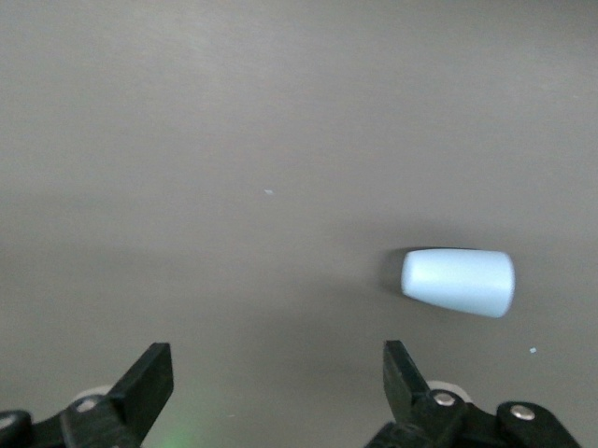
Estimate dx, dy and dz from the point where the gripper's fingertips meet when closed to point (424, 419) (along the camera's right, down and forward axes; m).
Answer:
(0.043, -0.011, -0.068)

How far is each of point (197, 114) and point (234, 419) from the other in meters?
0.439

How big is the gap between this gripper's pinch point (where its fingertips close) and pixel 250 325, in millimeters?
347

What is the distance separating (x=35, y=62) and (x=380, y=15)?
40.5 cm

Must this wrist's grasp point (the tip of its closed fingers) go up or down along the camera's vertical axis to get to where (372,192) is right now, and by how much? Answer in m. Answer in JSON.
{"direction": "up", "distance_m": 0.105}

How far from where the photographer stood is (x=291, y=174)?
441 mm

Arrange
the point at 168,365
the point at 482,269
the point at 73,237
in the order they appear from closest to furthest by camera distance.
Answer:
the point at 168,365
the point at 482,269
the point at 73,237

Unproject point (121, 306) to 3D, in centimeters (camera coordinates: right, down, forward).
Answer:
(-25.2, 11.0, 50.5)

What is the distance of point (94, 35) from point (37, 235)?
0.890 ft

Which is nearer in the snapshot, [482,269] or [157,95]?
[482,269]

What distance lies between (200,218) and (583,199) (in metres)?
0.466

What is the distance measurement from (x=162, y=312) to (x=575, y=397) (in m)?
0.581

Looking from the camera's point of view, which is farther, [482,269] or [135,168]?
[135,168]

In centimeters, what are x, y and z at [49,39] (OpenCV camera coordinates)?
(-29.3, -21.9, 41.8)

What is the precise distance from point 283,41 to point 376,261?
0.284m

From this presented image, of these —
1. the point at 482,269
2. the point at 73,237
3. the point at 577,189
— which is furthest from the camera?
the point at 73,237

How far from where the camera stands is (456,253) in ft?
1.396

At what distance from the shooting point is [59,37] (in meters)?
0.417

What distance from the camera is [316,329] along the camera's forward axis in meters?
0.493

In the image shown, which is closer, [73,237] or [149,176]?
[149,176]

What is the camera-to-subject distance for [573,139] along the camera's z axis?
0.409 meters

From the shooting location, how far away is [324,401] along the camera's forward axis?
0.522 meters

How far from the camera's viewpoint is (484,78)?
39.8 cm

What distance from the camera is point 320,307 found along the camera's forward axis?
19.08 inches

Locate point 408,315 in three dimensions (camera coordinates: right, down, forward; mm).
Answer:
(142, 117, 480)

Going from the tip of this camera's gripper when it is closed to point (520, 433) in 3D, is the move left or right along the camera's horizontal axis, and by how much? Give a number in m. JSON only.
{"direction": "right", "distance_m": 0.065}

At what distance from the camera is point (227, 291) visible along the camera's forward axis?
487 mm
